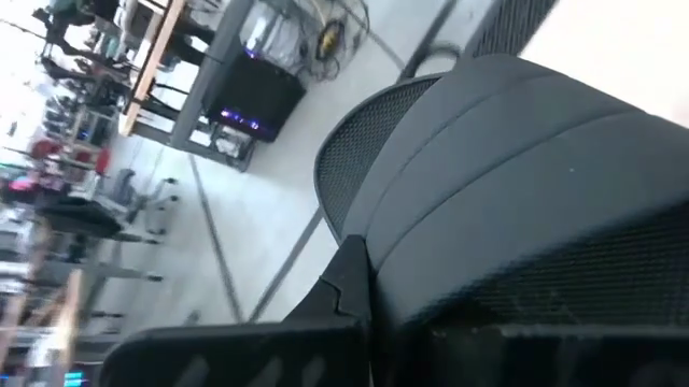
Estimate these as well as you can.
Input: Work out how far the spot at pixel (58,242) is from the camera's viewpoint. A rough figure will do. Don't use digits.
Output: three hundred thirty centimetres
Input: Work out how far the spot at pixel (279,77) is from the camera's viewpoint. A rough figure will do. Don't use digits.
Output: two hundred twenty-six centimetres
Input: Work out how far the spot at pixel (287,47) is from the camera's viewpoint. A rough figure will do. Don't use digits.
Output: two hundred forty-nine centimetres
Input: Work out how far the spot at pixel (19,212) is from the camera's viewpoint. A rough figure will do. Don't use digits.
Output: three hundred twelve centimetres
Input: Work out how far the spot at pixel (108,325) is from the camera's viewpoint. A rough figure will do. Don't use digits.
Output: four hundred centimetres
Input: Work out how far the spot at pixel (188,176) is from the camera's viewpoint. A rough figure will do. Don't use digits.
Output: three hundred seventy-three centimetres
